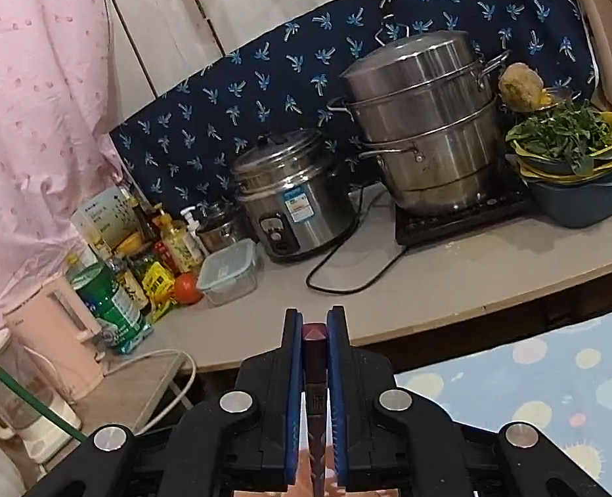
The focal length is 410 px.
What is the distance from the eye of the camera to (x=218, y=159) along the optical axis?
1219 mm

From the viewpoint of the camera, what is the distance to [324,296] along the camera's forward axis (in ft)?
2.59

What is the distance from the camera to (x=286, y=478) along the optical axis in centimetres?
6.6

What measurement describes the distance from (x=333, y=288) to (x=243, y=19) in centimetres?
84.5

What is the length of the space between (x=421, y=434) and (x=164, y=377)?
0.73m

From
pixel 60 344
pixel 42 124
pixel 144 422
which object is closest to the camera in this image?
pixel 144 422

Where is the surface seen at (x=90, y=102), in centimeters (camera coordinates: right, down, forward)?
(-69.4, -45.5, 110.8)

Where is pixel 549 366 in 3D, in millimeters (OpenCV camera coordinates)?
(310, 156, 441)

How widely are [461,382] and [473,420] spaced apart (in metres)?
0.07

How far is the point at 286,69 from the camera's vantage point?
1.01 metres

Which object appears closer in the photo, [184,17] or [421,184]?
[421,184]

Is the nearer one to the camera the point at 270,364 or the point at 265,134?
the point at 270,364

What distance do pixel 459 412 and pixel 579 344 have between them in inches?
7.30

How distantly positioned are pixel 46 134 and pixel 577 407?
1326 mm

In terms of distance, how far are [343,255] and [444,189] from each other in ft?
0.92

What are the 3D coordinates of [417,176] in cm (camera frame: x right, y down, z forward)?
(20.6, -13.0, 72.1)

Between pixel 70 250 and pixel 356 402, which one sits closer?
pixel 356 402

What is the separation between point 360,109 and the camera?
724mm

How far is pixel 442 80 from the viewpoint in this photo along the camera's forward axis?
617mm

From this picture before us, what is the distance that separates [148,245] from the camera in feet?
3.63

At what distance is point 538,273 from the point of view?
0.56 m

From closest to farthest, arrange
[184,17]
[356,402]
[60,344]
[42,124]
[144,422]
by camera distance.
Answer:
[356,402]
[144,422]
[60,344]
[42,124]
[184,17]

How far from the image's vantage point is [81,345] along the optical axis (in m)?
0.77
